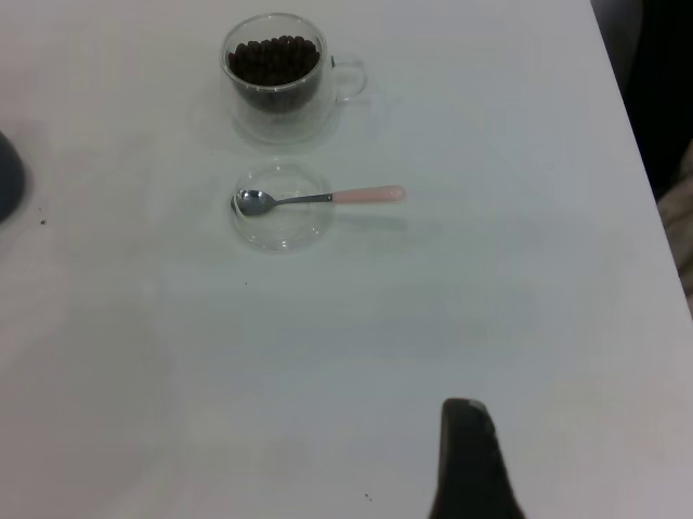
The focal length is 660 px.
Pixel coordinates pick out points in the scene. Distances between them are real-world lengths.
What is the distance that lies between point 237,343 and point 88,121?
0.880 feet

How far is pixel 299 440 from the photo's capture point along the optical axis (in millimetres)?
463

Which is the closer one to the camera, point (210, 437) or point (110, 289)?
point (210, 437)

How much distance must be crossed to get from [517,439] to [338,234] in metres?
0.210

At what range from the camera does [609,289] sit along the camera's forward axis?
0.513m

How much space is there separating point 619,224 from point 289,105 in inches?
11.36

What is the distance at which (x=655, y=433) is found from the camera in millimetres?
458

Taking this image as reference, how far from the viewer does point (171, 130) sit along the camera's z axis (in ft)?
1.974

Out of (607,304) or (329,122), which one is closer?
(607,304)

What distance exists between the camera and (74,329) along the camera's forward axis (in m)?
0.508

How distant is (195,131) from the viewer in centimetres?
60.0

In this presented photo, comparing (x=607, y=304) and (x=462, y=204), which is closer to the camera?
(x=607, y=304)

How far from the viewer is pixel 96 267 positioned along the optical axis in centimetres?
53.4

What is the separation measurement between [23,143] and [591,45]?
1.760ft

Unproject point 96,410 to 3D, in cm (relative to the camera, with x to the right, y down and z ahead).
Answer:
(-17.5, 10.4, 47.7)

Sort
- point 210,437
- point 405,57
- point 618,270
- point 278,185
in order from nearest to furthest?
1. point 210,437
2. point 618,270
3. point 278,185
4. point 405,57

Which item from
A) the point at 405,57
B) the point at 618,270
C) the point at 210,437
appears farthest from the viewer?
the point at 405,57

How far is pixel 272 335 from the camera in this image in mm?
502

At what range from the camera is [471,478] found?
95mm

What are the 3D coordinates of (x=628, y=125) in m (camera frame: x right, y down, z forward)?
(0.255, -0.124, 0.591)

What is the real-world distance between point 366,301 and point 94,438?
0.220 m

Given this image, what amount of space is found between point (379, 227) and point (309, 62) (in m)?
0.150

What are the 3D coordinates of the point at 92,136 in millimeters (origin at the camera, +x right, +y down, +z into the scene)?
(-224, -117, 600)
